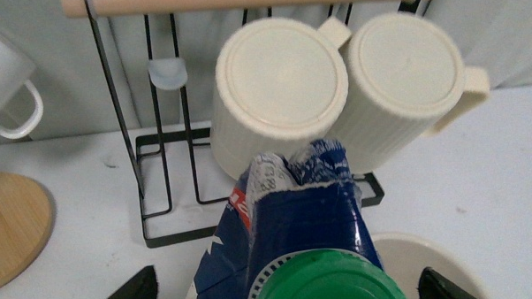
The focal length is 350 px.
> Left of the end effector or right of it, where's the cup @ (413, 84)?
Right.
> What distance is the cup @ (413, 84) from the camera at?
Approx. 20.9 cm.
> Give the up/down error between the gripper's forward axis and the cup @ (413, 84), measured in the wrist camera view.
Up by 2.2 cm.
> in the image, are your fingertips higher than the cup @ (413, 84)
No.
